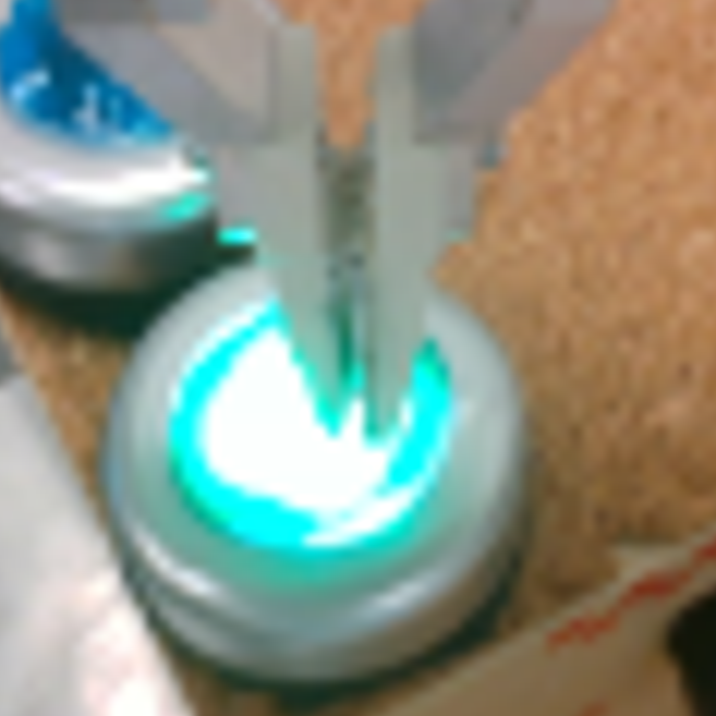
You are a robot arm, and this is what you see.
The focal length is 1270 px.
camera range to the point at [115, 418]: 197 millimetres.
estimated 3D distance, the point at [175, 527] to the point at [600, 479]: 80 millimetres.
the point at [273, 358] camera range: 196 millimetres.
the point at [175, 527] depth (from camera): 186 millimetres.
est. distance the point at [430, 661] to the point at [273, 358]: 57 millimetres.
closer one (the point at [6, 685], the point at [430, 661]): The point at [430, 661].
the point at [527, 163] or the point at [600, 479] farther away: The point at [527, 163].
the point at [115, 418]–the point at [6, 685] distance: 505 millimetres.
